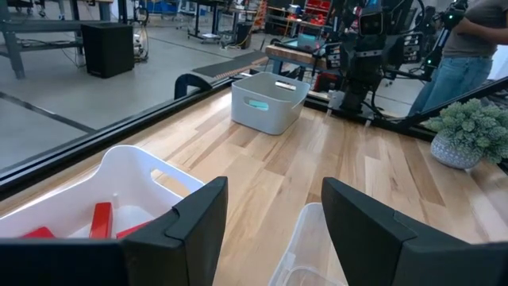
What is the remaining forward travel for the fingers to reach the red bar at pixel column 41, row 230? Round it. 9 cm or so.
What is the remaining forward travel for the fingers to reach the red block at pixel column 103, row 213? Round it. 13 cm or so.
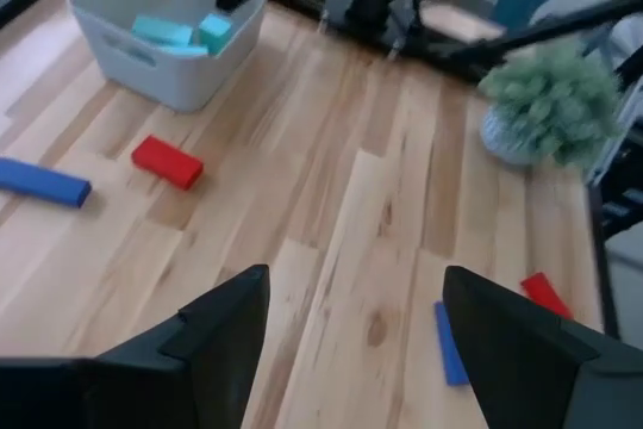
What is the remaining forward travel for the fingers to reach the white bin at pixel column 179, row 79? Round it. 31 cm or so.
What is the remaining forward travel for the fingers to reach the blue block at pixel column 14, row 176? Round it. 22 cm or so.
